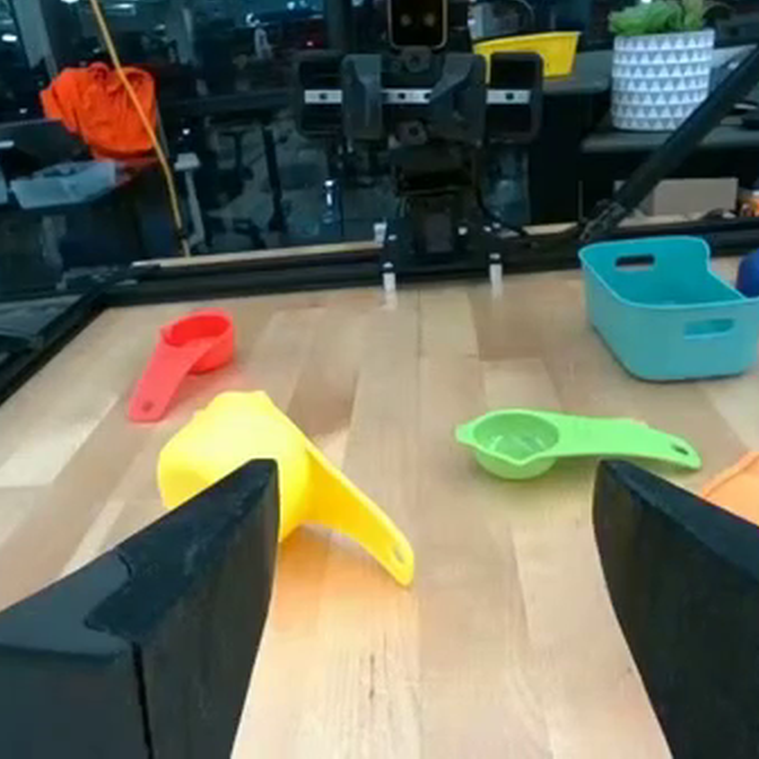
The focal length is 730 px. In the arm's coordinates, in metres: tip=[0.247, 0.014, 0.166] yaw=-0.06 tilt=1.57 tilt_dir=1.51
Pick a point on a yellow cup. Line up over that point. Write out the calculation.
Yellow cup: at (229, 439)
Going straight down, the gripper lands: below the picture
Error right in the picture ≈ -0.083 m
Error up in the picture ≈ 0.216 m
Picture right, in the arm's axes = (cos(yaw), sin(yaw)) = (cos(-0.06), sin(-0.06)) = (0.998, -0.060)
Picture up, in the arm's axes = (-sin(yaw), cos(yaw)) = (0.060, 0.998)
Move = error right × picture right + error up × picture up = -0.083 × (0.998, -0.060) + 0.216 × (0.060, 0.998) = (-0.070, 0.221) m
Target = tip + move = (0.247, 0.014) + (-0.070, 0.221) = (0.177, 0.235) m
Distance to move = √((-0.070)² + 0.221²) = 0.232 m
Already lined up (within 0.02 m)? 0.232 ≥ 0.02, so no
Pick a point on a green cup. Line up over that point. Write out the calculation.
Green cup: at (563, 437)
Going straight down, the gripper lands: below the picture
Error right in the picture ≈ 0.089 m
Error up in the picture ≈ 0.279 m
Picture right, in the arm's axes = (cos(yaw), sin(yaw)) = (cos(-0.06), sin(-0.06)) = (0.998, -0.060)
Picture up, in the arm's axes = (-sin(yaw), cos(yaw)) = (0.060, 0.998)
Move = error right × picture right + error up × picture up = 0.089 × (0.998, -0.060) + 0.279 × (0.060, 0.998) = (0.106, 0.273) m
Target = tip + move = (0.247, 0.014) + (0.106, 0.273) = (0.353, 0.287) m
Distance to move = √(0.106² + 0.273²) = 0.293 m
Already lined up (within 0.02 m)? 0.293 ≥ 0.02, so no
